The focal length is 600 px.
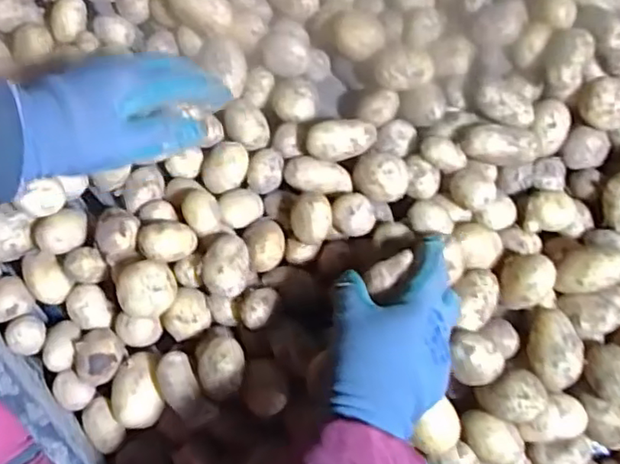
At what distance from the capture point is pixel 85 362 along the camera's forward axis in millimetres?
494

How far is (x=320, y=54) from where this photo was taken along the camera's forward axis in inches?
23.43

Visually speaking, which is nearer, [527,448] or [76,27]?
[527,448]

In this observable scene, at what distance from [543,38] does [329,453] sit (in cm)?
43.0

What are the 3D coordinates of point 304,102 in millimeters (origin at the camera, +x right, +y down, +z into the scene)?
(-5, -123, 566)

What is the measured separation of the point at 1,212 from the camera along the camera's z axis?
0.510 meters

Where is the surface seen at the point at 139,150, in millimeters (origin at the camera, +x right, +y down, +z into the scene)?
(-118, -56, 413)

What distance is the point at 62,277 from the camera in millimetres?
522

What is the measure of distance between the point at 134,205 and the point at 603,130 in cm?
44.1

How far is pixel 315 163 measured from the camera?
0.547 meters

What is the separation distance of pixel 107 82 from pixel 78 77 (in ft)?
0.063

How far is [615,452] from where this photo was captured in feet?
1.765

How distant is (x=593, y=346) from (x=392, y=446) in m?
0.256

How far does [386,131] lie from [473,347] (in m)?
0.218

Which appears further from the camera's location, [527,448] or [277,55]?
[277,55]

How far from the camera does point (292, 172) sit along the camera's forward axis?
21.59 inches

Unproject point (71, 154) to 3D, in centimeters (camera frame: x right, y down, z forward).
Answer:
(-15.6, -5.1, 38.9)

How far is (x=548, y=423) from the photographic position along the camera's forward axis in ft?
1.589

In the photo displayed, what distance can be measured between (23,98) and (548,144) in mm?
447

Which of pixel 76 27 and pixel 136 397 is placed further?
pixel 76 27

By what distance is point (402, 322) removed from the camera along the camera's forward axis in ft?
1.332
